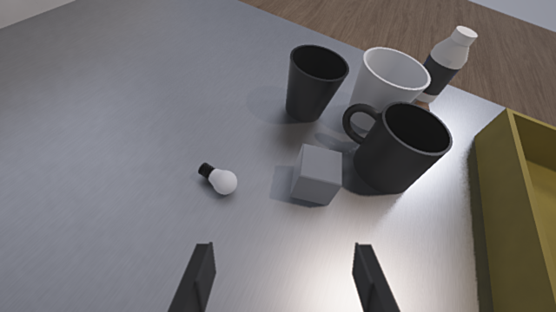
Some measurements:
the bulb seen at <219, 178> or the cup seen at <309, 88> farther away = the cup
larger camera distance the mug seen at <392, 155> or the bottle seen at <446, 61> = the bottle
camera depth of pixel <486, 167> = 363 mm
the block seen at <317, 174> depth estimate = 266 mm
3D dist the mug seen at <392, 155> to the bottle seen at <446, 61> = 224 mm
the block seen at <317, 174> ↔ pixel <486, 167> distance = 257 mm
